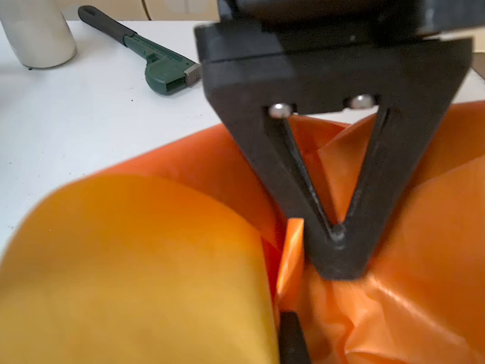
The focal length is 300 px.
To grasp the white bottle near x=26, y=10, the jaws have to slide left.
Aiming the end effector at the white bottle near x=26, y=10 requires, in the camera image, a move up.
